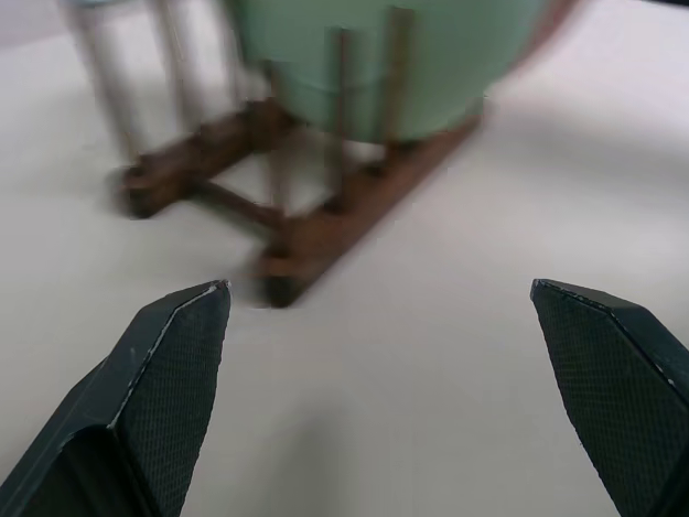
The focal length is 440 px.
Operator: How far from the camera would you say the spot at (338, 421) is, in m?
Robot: 0.144
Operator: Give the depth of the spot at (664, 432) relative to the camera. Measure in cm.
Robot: 6.1
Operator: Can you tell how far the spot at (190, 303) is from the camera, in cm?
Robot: 8.0
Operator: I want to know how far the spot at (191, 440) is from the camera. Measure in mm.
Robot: 76
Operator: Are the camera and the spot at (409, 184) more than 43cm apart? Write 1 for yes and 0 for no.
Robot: 0
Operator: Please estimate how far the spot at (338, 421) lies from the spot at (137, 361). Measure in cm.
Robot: 9.4
